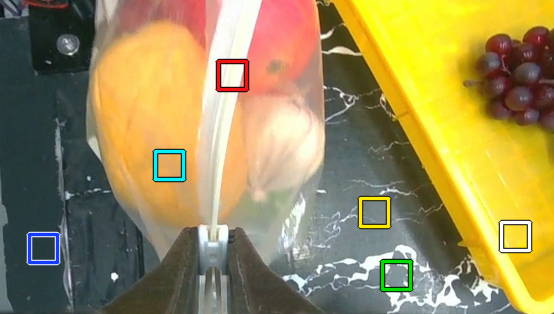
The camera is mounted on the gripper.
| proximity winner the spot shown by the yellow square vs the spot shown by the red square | spot shown by the red square |
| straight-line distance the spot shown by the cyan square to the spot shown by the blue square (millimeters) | 277 |
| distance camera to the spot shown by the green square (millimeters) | 407 |
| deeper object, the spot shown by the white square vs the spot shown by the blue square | spot shown by the white square |
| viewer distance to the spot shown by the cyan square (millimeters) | 157 |
